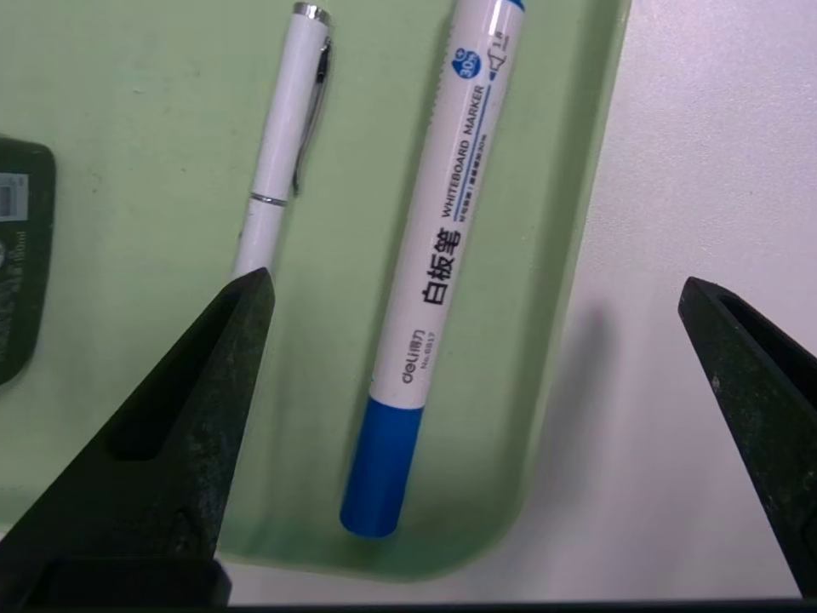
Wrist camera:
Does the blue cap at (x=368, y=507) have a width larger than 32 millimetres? No.
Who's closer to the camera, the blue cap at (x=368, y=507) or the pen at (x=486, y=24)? The pen.
